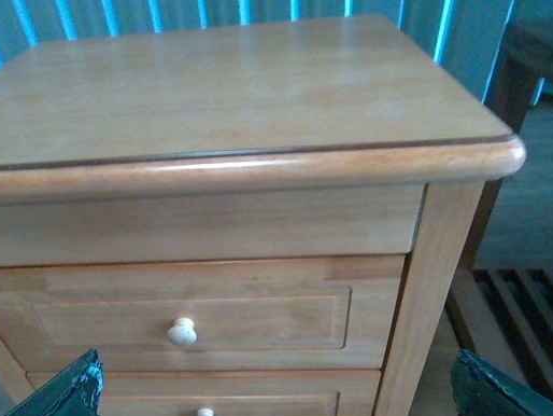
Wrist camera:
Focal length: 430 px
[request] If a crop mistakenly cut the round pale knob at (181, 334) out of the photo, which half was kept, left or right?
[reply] right
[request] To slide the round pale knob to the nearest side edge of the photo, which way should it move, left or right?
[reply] left
